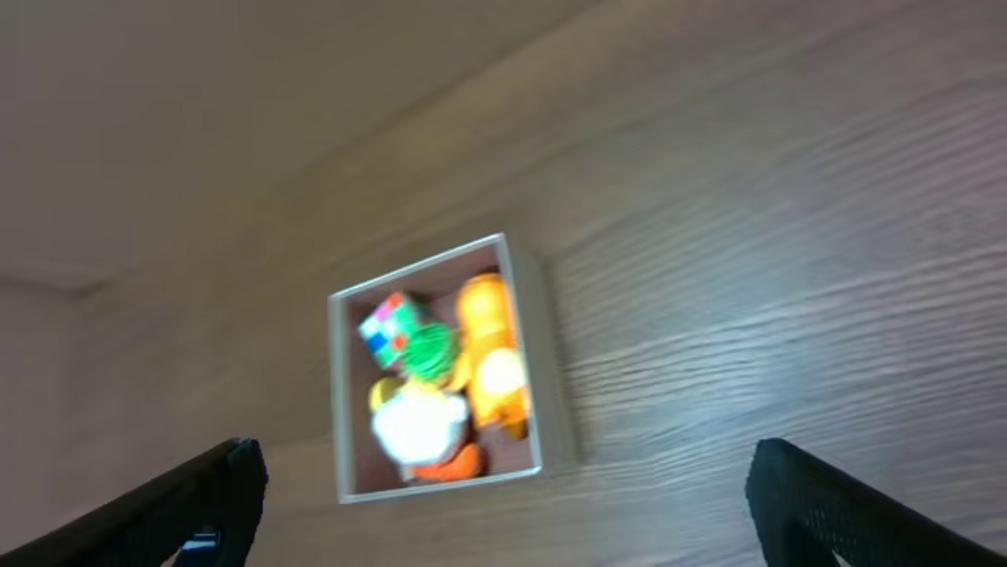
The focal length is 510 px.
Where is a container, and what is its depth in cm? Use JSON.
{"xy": [540, 455], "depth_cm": 37.1}
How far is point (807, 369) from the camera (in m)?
0.381
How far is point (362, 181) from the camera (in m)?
0.663
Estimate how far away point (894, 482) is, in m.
0.341
